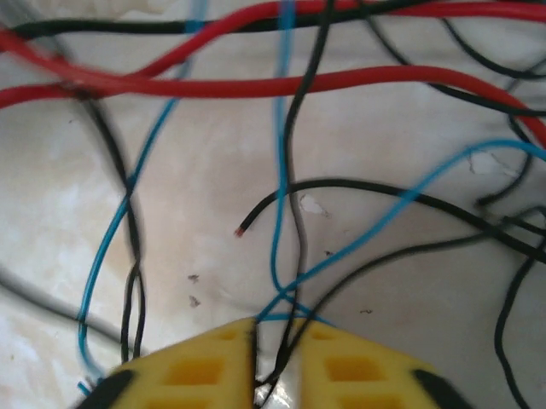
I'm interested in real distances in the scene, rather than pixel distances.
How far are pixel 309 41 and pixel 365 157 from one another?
0.046m

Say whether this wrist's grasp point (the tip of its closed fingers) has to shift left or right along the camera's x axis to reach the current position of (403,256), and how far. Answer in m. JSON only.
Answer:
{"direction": "right", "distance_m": 0.038}

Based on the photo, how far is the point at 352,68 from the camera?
110mm

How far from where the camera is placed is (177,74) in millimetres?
135

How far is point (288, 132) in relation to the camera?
11.5 cm

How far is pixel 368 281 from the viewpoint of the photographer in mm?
103

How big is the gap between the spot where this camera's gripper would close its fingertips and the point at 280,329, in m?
0.018

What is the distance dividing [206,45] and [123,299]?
0.106 m

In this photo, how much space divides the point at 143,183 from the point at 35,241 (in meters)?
0.065

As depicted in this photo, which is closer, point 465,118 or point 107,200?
point 465,118

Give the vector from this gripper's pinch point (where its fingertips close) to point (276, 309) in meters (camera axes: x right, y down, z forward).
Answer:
(0.001, -0.001, 0.018)

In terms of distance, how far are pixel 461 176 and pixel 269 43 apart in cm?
8.0

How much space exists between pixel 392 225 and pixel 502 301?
3.5 cm

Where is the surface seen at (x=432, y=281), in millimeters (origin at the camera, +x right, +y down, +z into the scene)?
(46, 21, 97)

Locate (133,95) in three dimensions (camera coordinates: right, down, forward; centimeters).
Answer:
(-6.0, -4.8, 14.2)

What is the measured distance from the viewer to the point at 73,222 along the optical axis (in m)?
0.146

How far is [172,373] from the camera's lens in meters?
0.067

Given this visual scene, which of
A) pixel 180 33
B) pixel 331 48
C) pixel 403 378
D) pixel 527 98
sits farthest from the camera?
pixel 180 33

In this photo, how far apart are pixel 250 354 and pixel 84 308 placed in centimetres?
9.9

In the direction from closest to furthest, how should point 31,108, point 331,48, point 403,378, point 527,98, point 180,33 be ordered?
point 403,378
point 527,98
point 331,48
point 180,33
point 31,108

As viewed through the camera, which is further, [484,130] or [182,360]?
[484,130]

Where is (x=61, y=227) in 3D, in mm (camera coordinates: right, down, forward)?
(-94, 8, 148)

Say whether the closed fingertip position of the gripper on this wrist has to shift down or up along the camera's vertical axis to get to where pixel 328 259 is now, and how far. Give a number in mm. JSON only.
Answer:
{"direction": "up", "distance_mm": 19}

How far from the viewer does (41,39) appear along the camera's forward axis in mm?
164

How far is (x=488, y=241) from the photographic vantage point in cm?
9.3

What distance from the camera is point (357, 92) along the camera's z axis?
10.9cm

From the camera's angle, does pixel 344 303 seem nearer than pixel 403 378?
No
